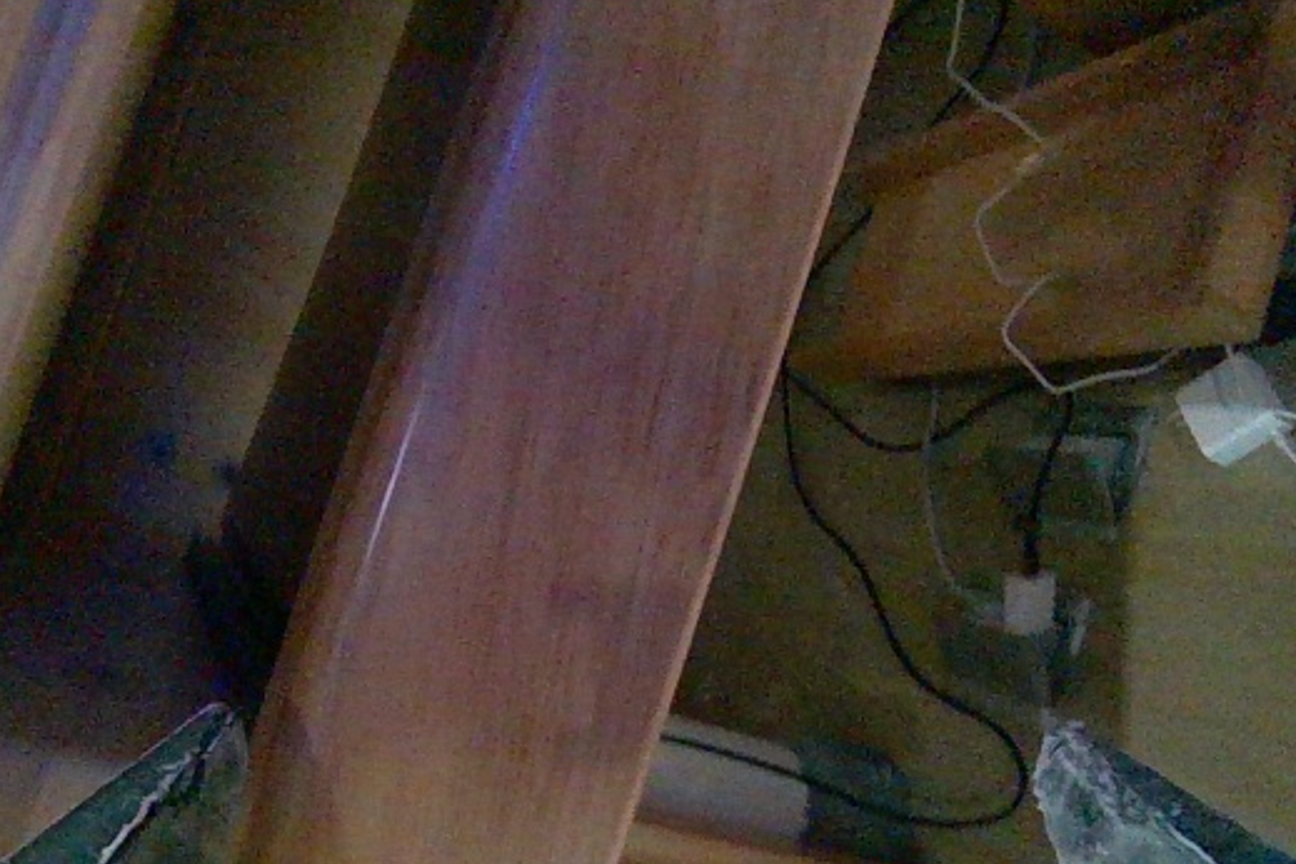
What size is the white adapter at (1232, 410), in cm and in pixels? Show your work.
Real size: about 6.8 cm
Edge pixels: (1210, 370), (1254, 448)
Size in the image = sqrt((1254 - 1210)^2 + (448 - 370)^2) = 90 px
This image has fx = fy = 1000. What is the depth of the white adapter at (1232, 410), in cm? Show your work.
Distance from the camera = focal length * real size / size in the image = 1000 * 6.8 / 90 = 75.6 cm
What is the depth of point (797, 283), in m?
0.12
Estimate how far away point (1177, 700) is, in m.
0.72
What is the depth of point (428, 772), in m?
0.12
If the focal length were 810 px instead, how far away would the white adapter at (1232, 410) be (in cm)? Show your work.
Distance from the camera = focal length * real size / size in the image = 810 * 6.8 / 90 = 61.2 cm
